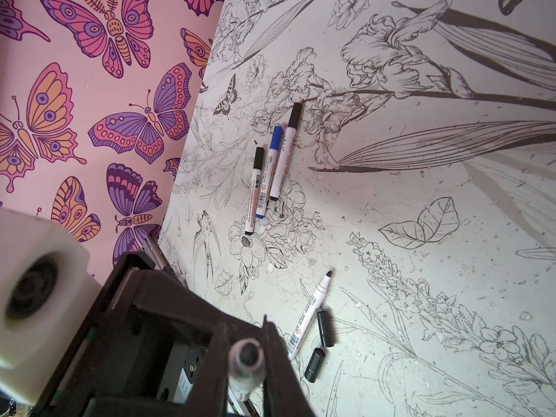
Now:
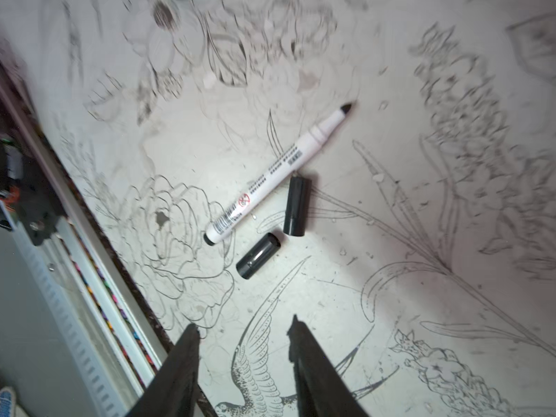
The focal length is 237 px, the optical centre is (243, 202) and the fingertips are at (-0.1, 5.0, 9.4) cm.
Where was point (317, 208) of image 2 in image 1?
[336, 327]
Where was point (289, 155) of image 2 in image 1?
[311, 301]
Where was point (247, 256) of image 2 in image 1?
[308, 366]
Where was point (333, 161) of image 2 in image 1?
[335, 299]
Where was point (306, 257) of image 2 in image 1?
[341, 361]
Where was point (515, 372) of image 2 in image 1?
out of view
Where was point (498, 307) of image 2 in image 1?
[450, 375]
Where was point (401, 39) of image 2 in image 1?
[342, 239]
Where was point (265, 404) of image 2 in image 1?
out of view
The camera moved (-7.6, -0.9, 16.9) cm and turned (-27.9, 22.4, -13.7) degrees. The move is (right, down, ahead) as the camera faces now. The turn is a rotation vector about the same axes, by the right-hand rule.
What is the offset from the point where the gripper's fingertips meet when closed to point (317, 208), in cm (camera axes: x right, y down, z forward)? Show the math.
In image 1: (336, 327)
Lens distortion: small
With the camera's turn undone = (336, 327) rotated by (27.9, -22.4, 13.7) degrees = (219, 203)
Parallax in x = 219 - 317 = -98 px
Pixels from centre = 219 - 243 = -24 px
Depth = (focal length * move right - pixels from centre * move ahead) / parallax = (237 * (-7.6) - (-24) * 16.9) / (-98) = (-1801.2 - (-405.6)) / (-98) = -1395.6 / (-98) = 14.2 cm
Right of the camera = (x - centre x) * depth / focal length = (317 - 243) * 14.2 / 237 = 4.4 cm
Down from the camera = (y - centre y) * depth / focal length = (208 - 202) * 14.2 / 237 = 0.4 cm
From the fingertips = (right, down, depth) - fingertips = (4.4, 0.4, 14.2) - (-0.1, 5.0, 9.4) = (4.5, -4.6, 4.8) cm
If I closed now, would that point be between the fingertips? no
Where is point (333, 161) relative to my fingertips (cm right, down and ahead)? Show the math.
In image 1: (335, 299)
Lens distortion: small
With the camera's turn undone = (335, 299) rotated by (27.9, -22.4, 13.7) degrees = (225, 182)
Parallax in x = 225 - 333 = -108 px
Pixels from centre = 225 - 243 = -18 px
Depth = (focal length * move right - pixels from centre * move ahead) / parallax = (237 * (-7.6) - (-18) * 16.9) / (-108) = (-1801.2 - (-304.2)) / (-108) = -1497 / (-108) = 13.9 cm
Right of the camera = (x - centre x) * depth / focal length = (333 - 243) * 13.9 / 237 = 5.3 cm
Down from the camera = (y - centre y) * depth / focal length = (161 - 202) * 13.9 / 237 = -2.4 cm
From the fingertips = (right, down, depth) - fingertips = (5.3, -2.4, 13.9) - (-0.1, 5.0, 9.4) = (5.4, -7.4, 4.5) cm
If I closed now, would that point be between the fingertips? no
